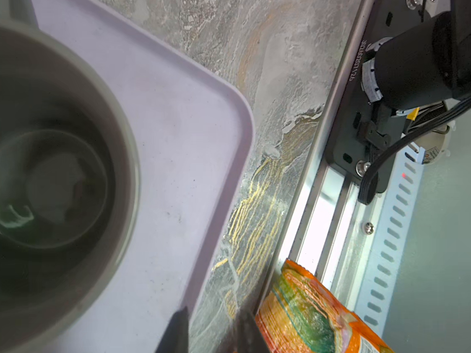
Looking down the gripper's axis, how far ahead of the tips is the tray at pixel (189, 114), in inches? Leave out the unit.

5.3

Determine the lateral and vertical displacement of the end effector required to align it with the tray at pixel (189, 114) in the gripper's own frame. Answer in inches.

left by 0.7, up by 1.0

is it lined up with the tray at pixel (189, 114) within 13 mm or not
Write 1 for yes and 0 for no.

0

